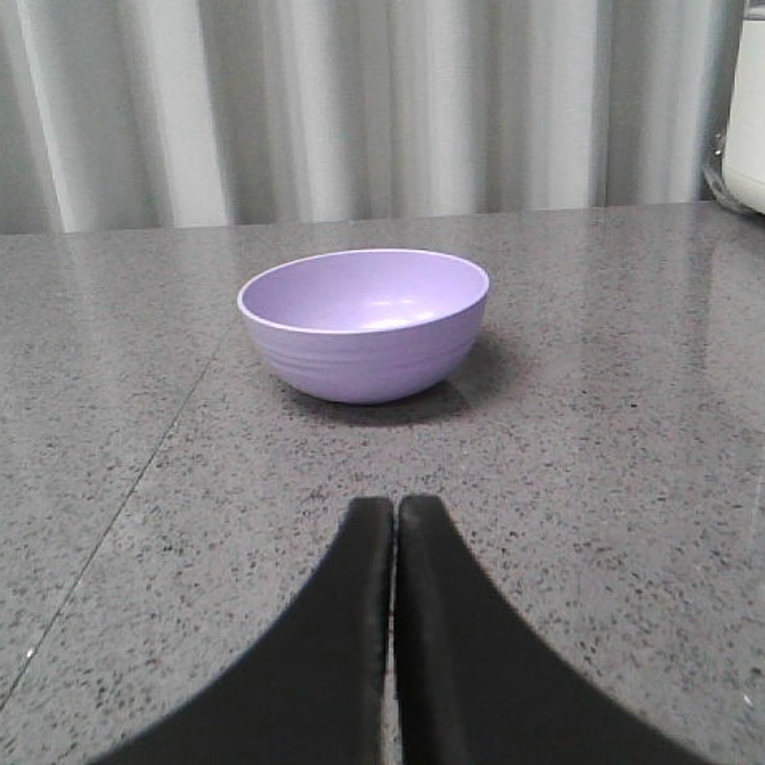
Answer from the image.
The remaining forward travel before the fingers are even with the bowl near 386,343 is 0.237 metres.
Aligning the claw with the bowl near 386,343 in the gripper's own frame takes 0.003 metres left and 0.053 metres down.
